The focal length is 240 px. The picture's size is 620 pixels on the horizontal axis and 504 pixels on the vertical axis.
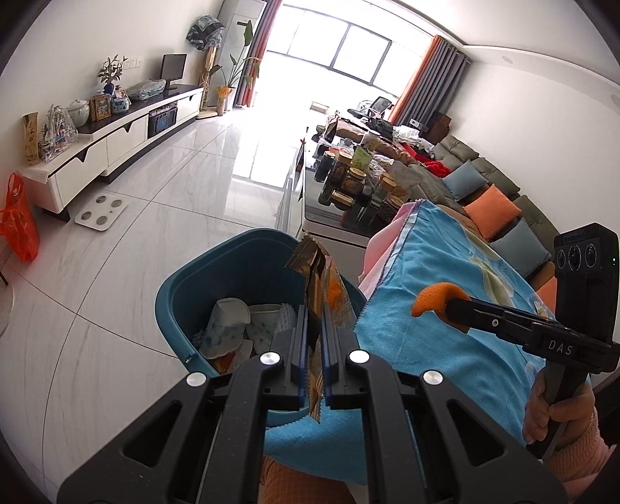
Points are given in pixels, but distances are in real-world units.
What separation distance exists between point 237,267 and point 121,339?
0.758 metres

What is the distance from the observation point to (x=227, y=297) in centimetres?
32.0

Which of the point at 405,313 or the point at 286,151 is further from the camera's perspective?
the point at 286,151

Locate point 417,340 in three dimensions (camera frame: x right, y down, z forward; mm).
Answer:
(96, 84, 193)

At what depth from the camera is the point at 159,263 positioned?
92.5 centimetres

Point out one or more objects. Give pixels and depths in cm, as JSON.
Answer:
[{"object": "teal bin", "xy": [233, 279], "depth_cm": 30.7}, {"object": "blue towel", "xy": [446, 276], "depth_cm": 29.0}, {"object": "gold snack wrapper", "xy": [322, 271], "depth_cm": 12.8}]

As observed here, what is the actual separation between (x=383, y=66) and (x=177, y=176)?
4.596m

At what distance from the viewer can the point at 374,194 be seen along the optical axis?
105.2 centimetres

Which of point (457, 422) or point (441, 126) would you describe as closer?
point (457, 422)

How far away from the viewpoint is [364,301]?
27.4 centimetres

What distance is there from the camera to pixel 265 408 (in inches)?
2.48

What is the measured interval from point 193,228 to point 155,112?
112.6 cm

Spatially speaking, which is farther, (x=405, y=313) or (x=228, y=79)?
(x=228, y=79)

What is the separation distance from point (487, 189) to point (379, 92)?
11.827 feet

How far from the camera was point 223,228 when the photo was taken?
4.046ft

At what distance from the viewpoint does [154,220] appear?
42.44 inches

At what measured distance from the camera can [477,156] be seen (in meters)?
2.054

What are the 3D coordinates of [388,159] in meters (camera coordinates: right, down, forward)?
(0.466, -0.552, 1.342)
